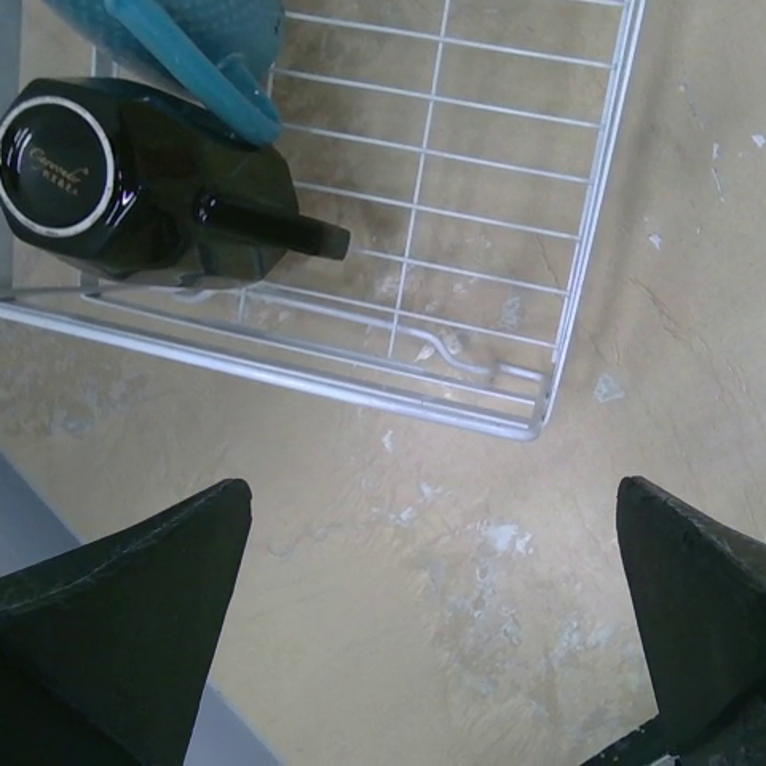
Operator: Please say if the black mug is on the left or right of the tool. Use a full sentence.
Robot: For alignment with the black mug, the direction of travel is left.
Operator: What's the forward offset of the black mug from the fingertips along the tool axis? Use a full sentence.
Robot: Along the gripper's pointing direction, the black mug lies ahead of the fingertips by 4.5 inches.
